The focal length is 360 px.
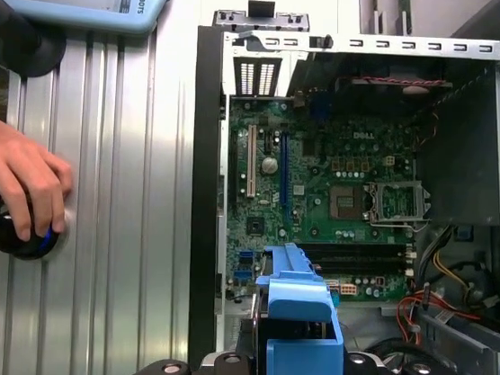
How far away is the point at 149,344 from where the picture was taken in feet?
1.423

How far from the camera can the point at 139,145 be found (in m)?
0.454

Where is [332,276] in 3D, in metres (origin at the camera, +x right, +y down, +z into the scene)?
(0.098, 0.106, 0.418)

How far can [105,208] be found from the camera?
1.468ft

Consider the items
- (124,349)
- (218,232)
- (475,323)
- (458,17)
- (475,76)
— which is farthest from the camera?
(458,17)

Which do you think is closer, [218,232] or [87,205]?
[218,232]

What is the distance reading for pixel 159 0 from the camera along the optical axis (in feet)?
1.433

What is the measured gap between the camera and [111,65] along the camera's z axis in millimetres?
462

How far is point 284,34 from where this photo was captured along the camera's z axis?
11.32 inches

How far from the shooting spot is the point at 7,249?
1.292 ft

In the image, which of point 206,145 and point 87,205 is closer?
point 206,145

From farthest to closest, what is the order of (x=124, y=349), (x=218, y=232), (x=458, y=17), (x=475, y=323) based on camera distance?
(x=458, y=17) → (x=124, y=349) → (x=475, y=323) → (x=218, y=232)

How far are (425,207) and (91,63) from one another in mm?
451

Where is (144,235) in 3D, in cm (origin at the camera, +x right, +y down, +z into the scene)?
(-13.1, 6.1, 44.7)

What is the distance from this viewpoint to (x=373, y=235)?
427 mm

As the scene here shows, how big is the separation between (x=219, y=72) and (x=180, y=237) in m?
0.230

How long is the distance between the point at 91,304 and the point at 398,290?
37.6 centimetres

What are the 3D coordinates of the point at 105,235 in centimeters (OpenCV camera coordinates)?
(-17.8, 6.0, 44.4)

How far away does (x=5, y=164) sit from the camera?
38.4 centimetres

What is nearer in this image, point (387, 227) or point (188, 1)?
point (387, 227)

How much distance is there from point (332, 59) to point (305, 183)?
16.6 cm

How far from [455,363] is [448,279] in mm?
123

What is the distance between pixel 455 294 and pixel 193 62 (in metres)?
0.444
